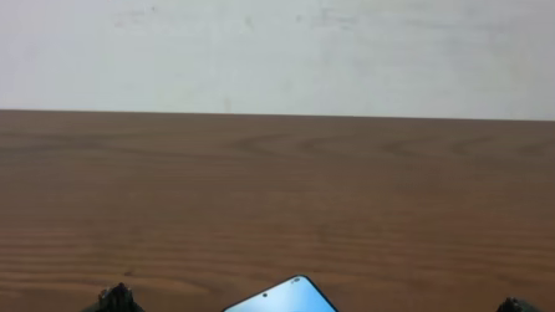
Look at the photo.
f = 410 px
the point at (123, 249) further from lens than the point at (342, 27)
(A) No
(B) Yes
A

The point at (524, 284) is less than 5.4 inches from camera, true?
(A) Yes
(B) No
B

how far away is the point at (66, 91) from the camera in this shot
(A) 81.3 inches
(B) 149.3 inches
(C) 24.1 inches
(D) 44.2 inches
C

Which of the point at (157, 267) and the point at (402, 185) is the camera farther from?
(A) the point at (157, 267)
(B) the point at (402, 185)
B

